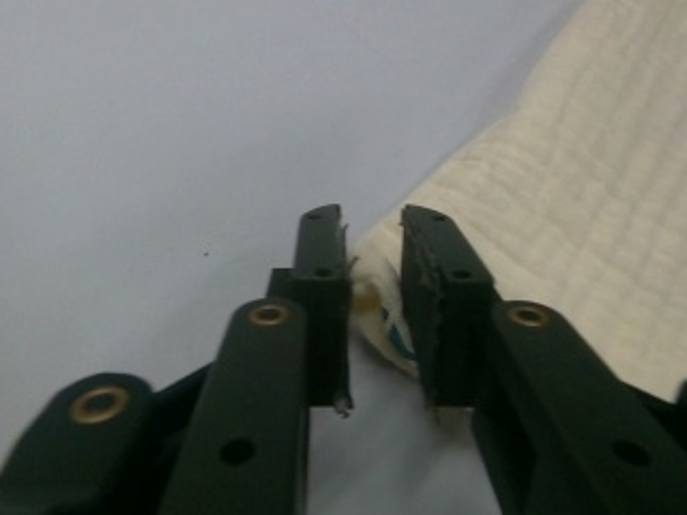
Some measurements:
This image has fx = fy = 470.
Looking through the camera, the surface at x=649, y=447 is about 5.0 cm away.
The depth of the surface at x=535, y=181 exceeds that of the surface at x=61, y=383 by 3.0 cm.
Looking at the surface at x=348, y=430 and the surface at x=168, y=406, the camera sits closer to the surface at x=168, y=406.
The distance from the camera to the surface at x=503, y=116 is 15.1 cm.
